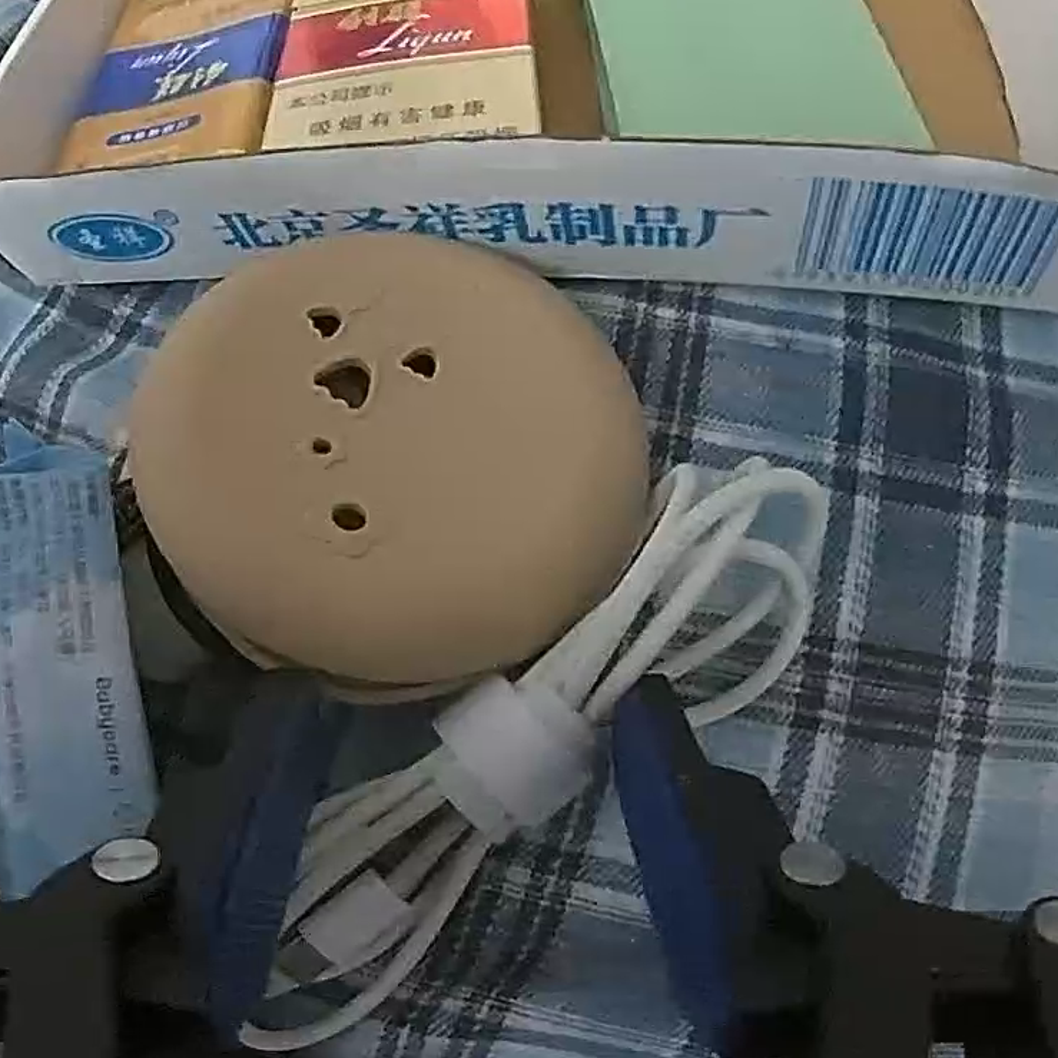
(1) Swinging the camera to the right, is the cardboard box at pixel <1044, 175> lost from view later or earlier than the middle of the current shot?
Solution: later
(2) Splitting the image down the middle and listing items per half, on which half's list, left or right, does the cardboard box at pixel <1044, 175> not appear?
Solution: left
